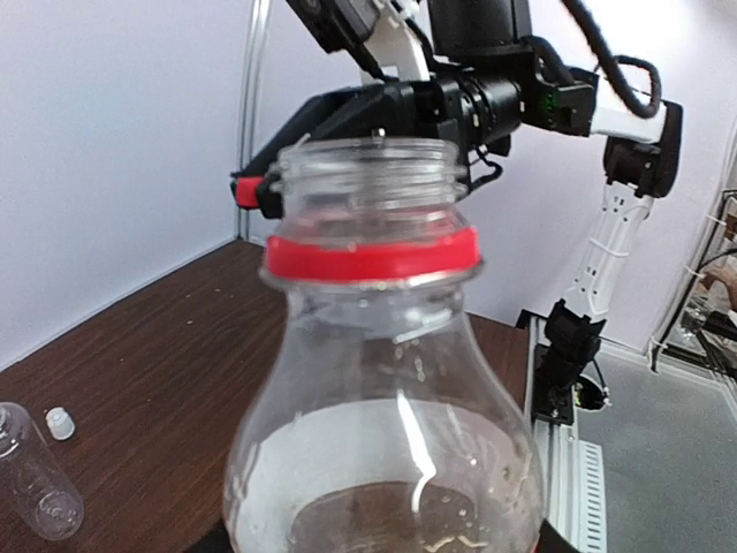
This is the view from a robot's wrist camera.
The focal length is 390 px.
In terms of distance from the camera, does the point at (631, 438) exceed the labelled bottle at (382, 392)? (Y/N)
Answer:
Y
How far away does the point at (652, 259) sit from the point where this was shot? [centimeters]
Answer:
Roughly 63.0cm
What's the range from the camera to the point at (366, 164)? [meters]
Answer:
Roughly 0.056m
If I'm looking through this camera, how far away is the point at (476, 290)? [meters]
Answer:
Roughly 0.806m
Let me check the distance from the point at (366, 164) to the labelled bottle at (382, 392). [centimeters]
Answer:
Roughly 3.5cm
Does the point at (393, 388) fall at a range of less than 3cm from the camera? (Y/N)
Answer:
N
